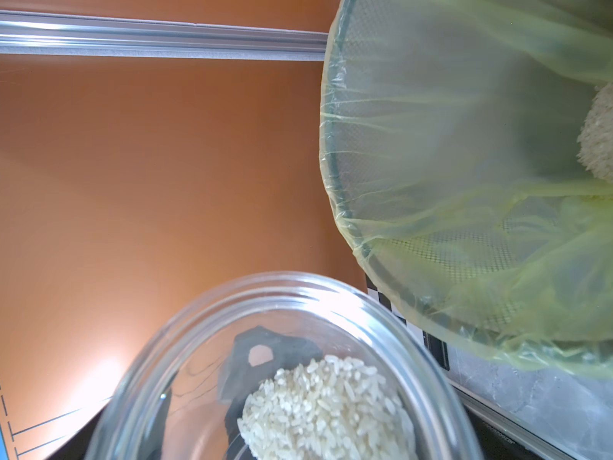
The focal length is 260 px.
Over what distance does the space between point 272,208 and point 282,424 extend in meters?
0.556

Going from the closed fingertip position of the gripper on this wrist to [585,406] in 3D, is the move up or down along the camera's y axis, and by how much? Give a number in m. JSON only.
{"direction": "down", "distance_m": 0.149}

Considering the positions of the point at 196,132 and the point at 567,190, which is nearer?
the point at 567,190

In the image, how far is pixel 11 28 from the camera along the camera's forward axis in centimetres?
37.8

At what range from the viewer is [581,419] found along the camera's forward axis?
0.353 meters

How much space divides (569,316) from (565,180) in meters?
0.223

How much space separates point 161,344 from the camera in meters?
0.080

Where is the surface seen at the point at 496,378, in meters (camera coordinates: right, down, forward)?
(0.293, 0.215, 0.434)

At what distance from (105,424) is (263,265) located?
54.2cm

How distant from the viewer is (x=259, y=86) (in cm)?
59.5

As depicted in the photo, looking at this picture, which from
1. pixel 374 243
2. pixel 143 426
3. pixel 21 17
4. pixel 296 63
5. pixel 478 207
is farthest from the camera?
pixel 296 63

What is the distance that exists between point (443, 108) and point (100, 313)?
2.011 ft

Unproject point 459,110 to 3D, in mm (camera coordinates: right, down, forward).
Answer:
(137, -101, 244)

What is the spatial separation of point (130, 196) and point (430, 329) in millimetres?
540

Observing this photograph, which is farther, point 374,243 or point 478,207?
point 478,207

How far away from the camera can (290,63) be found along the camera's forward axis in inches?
24.84

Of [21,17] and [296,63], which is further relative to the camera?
[296,63]

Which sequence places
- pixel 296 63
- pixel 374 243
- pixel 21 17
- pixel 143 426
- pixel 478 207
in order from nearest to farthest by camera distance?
pixel 143 426, pixel 374 243, pixel 478 207, pixel 21 17, pixel 296 63

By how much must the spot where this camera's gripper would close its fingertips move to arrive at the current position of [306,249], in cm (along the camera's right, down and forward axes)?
(0.4, -0.4, 55.8)

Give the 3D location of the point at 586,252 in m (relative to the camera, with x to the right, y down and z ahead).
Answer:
(0.152, 0.011, 0.156)

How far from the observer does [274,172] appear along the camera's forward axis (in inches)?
24.14

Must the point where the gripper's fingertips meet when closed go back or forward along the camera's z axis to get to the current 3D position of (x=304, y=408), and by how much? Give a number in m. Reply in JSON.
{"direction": "back", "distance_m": 0.023}

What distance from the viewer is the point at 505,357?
0.133 meters

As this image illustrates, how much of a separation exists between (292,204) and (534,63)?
469mm

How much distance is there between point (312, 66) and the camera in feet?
2.156

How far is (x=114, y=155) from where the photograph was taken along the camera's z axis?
0.466 meters

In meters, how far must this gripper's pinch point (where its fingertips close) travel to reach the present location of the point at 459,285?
0.139
